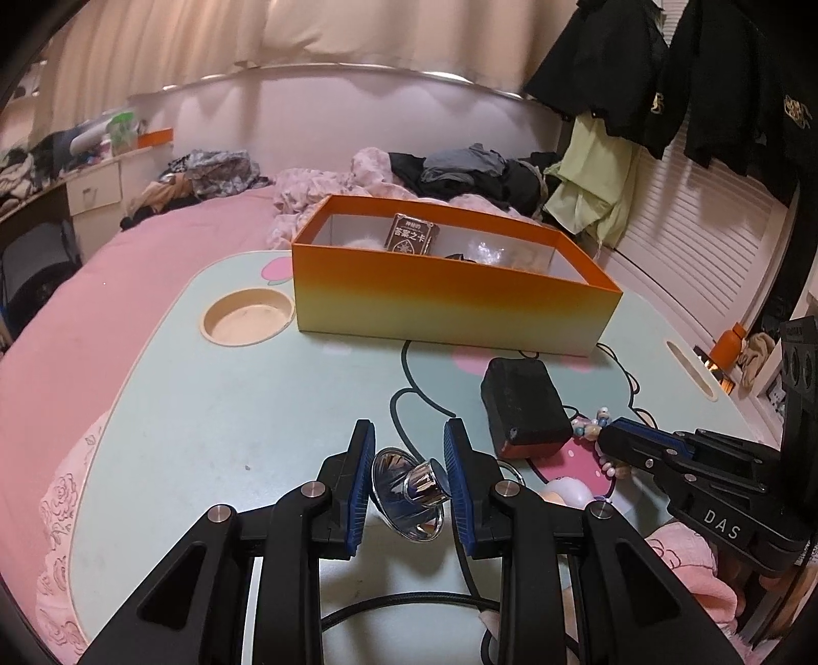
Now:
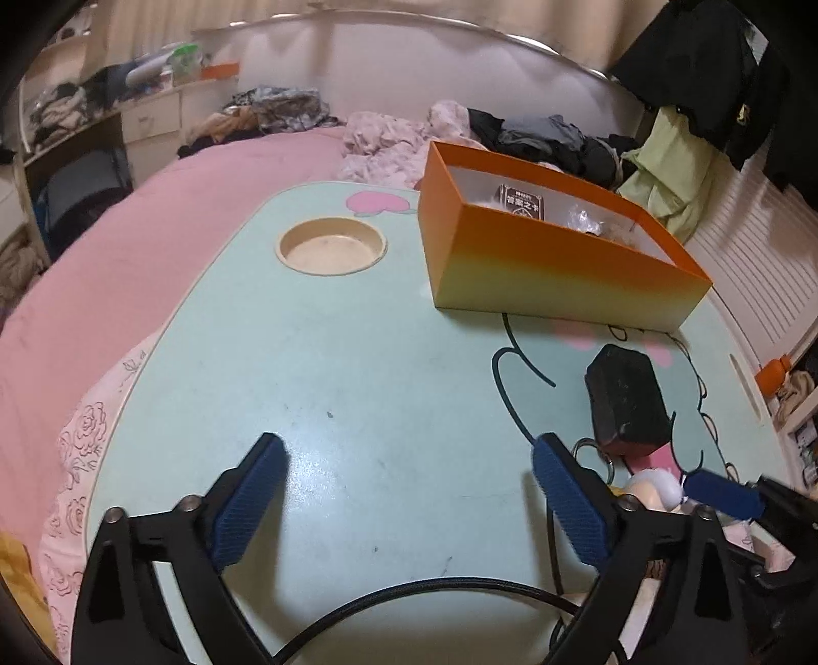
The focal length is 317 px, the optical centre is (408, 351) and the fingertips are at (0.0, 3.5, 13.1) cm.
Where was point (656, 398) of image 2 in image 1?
[550, 397]
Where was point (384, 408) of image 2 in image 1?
[292, 455]
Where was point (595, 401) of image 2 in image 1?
[490, 415]
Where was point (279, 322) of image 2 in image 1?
[205, 392]
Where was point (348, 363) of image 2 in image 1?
[261, 421]
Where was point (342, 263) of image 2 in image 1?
[258, 331]
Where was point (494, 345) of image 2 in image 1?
[393, 386]
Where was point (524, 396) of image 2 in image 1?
[421, 427]
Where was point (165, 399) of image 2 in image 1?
[120, 467]
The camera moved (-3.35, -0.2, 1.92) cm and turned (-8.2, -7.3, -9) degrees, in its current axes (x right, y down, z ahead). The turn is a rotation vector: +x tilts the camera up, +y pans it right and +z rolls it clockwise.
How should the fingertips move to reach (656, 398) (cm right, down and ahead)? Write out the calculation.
In image 1: (550, 397)
Lens distortion: too large to triangulate
Depth by eye ~ 12.7 cm
Right of the camera ~ 13.0 cm
Down from the camera ~ 2.5 cm
From the fingertips = (right, down, depth) - fingertips = (13.0, 2.5, 12.7) - (0.0, 3.5, 13.1) = (13.0, -1.0, -0.4) cm
Between the fingers? no
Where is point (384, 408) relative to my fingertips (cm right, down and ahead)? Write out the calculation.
In image 1: (292, 455)
Lens distortion: too large to triangulate
Depth by eye ~ 13.6 cm
Right of the camera = (x - centre x) * depth / focal length = (384 - 408) * 13.6 / 317 = -1.0 cm
Down from the camera = (y - centre y) * depth / focal length = (408 - 351) * 13.6 / 317 = 2.4 cm
From the fingertips = (right, down, depth) - fingertips = (-1.0, 2.4, 13.6) - (0.0, 3.5, 13.1) = (-1.0, -1.1, 0.5) cm
Between the fingers? maybe
